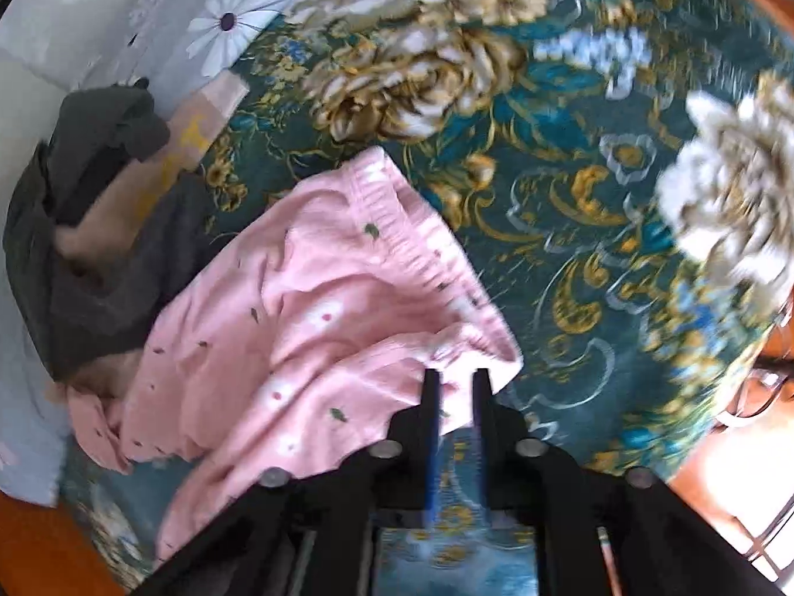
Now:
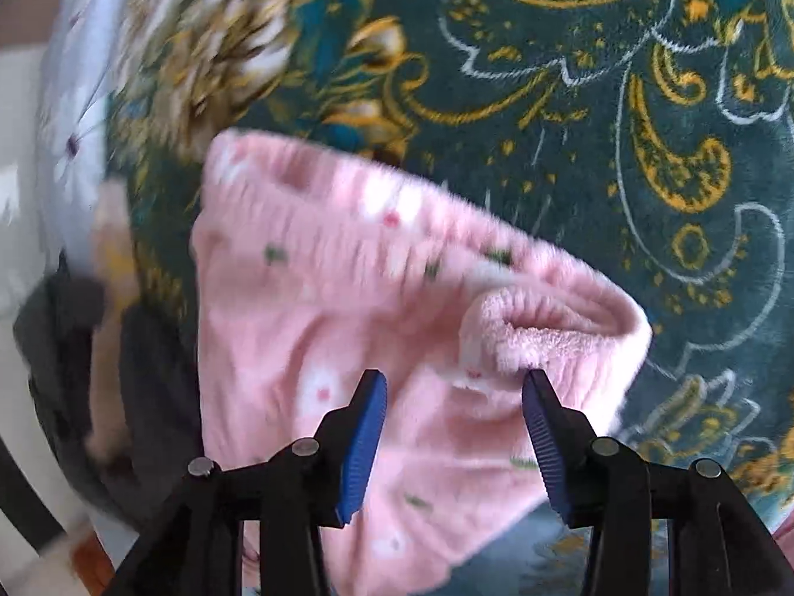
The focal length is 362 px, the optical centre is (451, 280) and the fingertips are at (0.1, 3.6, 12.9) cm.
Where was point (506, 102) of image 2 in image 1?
[515, 239]
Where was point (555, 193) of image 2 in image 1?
[510, 288]
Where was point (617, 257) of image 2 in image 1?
[521, 331]
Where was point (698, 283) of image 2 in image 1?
[553, 365]
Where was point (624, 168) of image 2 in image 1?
[546, 296]
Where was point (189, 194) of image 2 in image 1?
[301, 144]
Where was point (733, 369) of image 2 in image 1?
[556, 423]
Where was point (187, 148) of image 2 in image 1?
[328, 120]
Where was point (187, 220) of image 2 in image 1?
[287, 160]
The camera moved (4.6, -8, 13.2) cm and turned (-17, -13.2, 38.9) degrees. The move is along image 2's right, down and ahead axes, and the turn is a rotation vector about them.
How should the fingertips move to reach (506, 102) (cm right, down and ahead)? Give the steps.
Match in image 1: (515, 239)
Lens distortion: too large to triangulate
Depth ≈ 15.4 cm
Right of the camera ≈ 2.6 cm
Down from the camera ≈ -8.4 cm
From the fingertips = (right, down, depth) - fingertips = (2.6, -8.4, 15.4) - (0.1, 3.6, 12.9) = (2.5, -12.0, 2.5) cm
Between the fingers? no
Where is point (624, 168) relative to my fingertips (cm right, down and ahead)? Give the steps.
Match in image 1: (546, 296)
Lens distortion: too large to triangulate
Depth ≈ 14.9 cm
Right of the camera ≈ 8.1 cm
Down from the camera ≈ -5.2 cm
From the fingertips = (right, down, depth) - fingertips = (8.1, -5.2, 14.9) - (0.1, 3.6, 12.9) = (8.0, -8.8, 2.0) cm
Between the fingers? no
